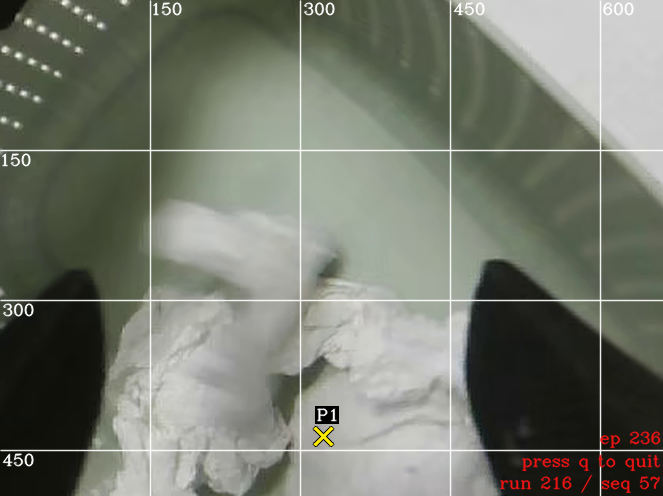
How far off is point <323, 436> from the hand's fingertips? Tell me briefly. Something like 5.1 inches.
